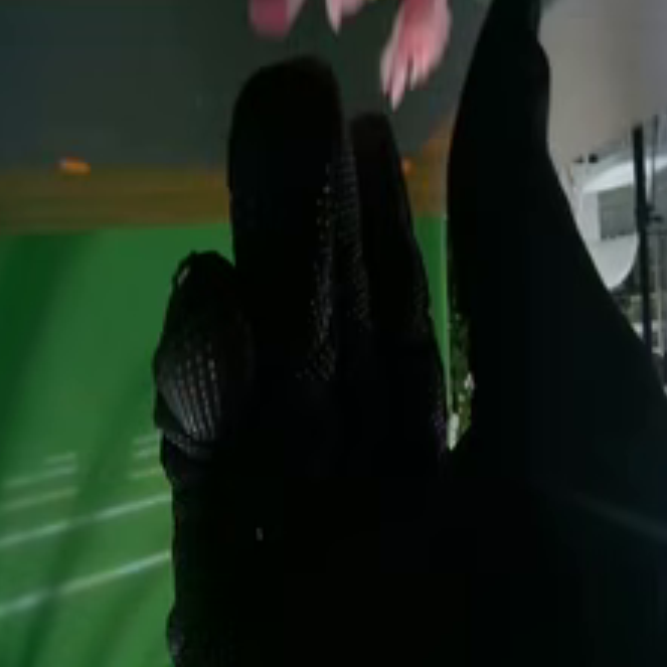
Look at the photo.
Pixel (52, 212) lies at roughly 33.5 centimetres from the camera.
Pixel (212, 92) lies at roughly 22.6 centimetres from the camera.
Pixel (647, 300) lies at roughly 84.4 centimetres from the camera.
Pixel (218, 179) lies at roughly 32.5 centimetres from the camera.
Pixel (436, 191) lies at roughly 45.3 centimetres from the camera.
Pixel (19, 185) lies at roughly 28.7 centimetres from the camera.
